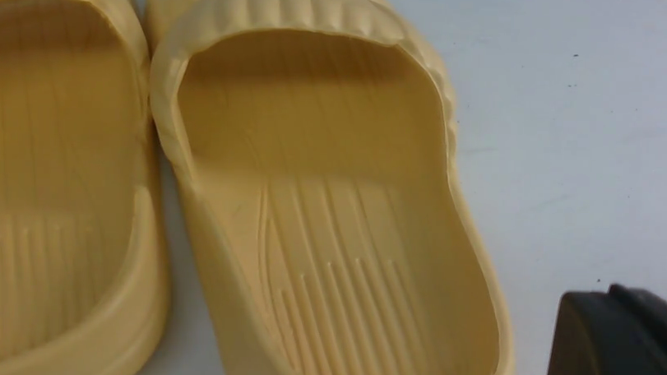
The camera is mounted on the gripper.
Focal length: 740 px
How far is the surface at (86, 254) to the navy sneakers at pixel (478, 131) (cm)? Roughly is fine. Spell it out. Not in the image.
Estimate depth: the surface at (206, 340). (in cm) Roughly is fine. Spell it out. Twenty-three centimetres.
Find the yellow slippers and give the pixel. (314, 187)
